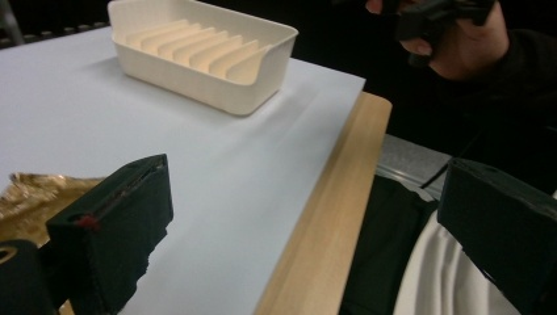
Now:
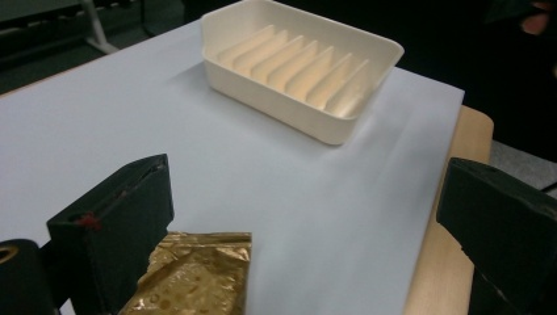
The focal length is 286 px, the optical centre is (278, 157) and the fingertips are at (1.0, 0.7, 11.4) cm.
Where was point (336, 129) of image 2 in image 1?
[239, 97]
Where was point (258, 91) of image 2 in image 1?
[165, 68]
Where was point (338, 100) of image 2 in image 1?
[240, 72]
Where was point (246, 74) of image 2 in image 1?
[153, 52]
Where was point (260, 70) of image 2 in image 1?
[167, 48]
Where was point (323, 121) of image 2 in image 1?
[226, 90]
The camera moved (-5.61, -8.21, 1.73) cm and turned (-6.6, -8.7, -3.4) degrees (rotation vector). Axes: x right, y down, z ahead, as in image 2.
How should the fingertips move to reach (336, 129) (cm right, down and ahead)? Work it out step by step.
Same point in image 1: (239, 97)
Lens distortion: small
Without the rotation = (239, 97) rotated by (6.6, 8.7, 3.4) degrees = (287, 61)
Parallax in y = 61 - 129 = -68 px
Pixels from centre = 61 - 157 = -96 px
Depth = (focal length * move down - pixels from centre * move ahead) / parallax = (286 * (-8.21) - (-96) * 1.73) / (-68) = (-2348.06 - (-166.08)) / (-68) = -2181.98 / (-68) = 32.1 cm
Right of the camera = (x - centre x) * depth / focal length = (336 - 278) * 32.1 / 286 = 6.5 cm
Down from the camera = (y - centre y) * depth / focal length = (129 - 157) * 32.1 / 286 = -3.1 cm
Offset = (right, down, depth) - fingertips = (6.5, -3.1, 32.1) - (1.0, 0.7, 11.4) = (5.5, -3.8, 20.7) cm
Between the fingers? no
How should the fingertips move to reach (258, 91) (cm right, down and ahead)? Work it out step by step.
Same point in image 1: (165, 68)
Lens distortion: small
Without the rotation = (165, 68) rotated by (6.6, 8.7, 3.4) degrees = (215, 30)
Parallax in y = 30 - 91 = -61 px
Pixels from centre = 30 - 157 = -127 px
Depth = (focal length * move down - pixels from centre * move ahead) / parallax = (286 * (-8.21) - (-127) * 1.73) / (-61) = (-2348.06 - (-219.71)) / (-61) = -2128.35 / (-61) = 34.9 cm
Right of the camera: about -2.5 cm
Down from the camera: about -8.2 cm
Offset = (right, down, depth) - fingertips = (-2.5, -8.2, 34.9) - (1.0, 0.7, 11.4) = (-3.5, -8.9, 23.5) cm
Between the fingers? no
